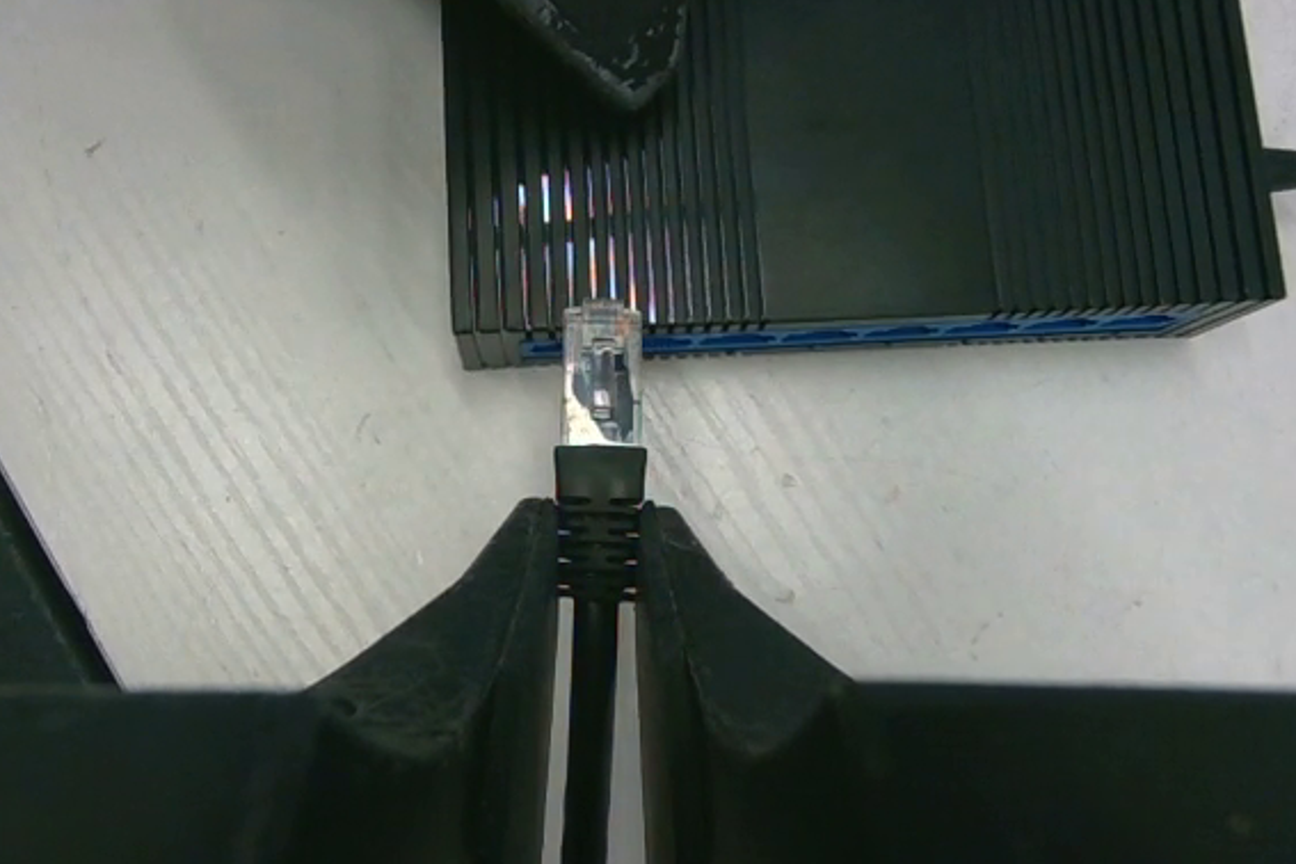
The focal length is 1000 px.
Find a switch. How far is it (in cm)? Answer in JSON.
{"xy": [936, 133], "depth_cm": 16.6}
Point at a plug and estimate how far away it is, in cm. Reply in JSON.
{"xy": [597, 366], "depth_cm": 14.4}
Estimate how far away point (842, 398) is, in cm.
18.5
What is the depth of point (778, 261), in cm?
16.1
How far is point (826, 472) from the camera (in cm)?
18.3
